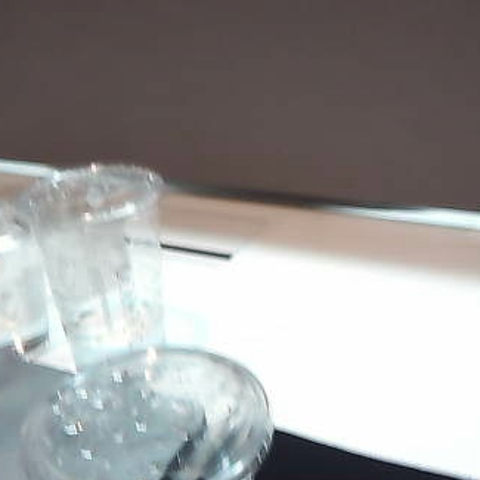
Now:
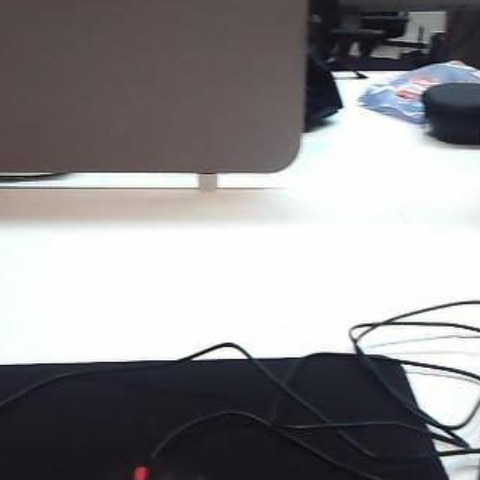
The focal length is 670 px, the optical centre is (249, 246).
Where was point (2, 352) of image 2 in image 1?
[391, 443]
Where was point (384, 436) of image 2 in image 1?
out of view
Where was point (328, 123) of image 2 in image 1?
out of view
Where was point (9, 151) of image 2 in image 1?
[377, 182]
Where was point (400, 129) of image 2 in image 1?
out of view
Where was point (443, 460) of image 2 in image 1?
out of view
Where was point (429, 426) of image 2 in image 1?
out of view
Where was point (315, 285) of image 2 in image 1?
out of view
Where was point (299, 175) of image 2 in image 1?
out of view
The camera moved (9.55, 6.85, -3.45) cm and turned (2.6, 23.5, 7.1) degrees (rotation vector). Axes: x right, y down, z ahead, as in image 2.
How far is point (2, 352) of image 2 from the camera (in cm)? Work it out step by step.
In image 1: (391, 443)
Lens distortion: small
Corrected for the turn = (391, 443) rotated by (-2.6, -23.5, -7.1) degrees = (139, 473)
Parallax in x = 139 - 2 = 137 px
Pixels from centre = 139 - 249 = -110 px
Depth = (focal length * move right - pixels from centre * move ahead) / parallax = (670 * 9.55 - (-110) * (-3.45)) / 137 = (6398.5 - 379.5) / 137 = 6019 / 137 = 43.9 cm
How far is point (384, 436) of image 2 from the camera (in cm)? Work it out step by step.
In image 1: out of view, so can't triangulate
Depth ≈ 35.9 cm
